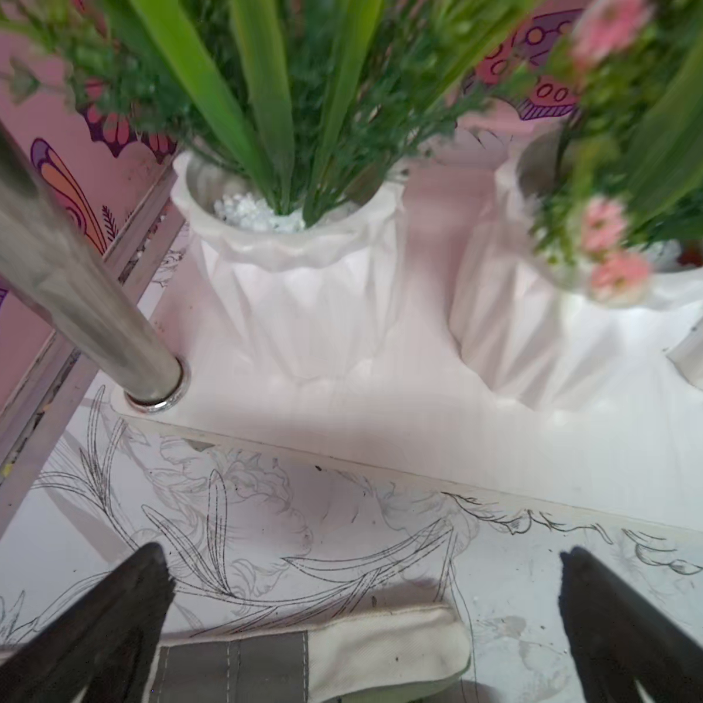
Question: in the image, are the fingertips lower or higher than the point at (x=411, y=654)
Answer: Higher.

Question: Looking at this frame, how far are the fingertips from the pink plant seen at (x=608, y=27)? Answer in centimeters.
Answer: 11.7 cm.

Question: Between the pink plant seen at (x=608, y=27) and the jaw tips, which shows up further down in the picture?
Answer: The jaw tips.

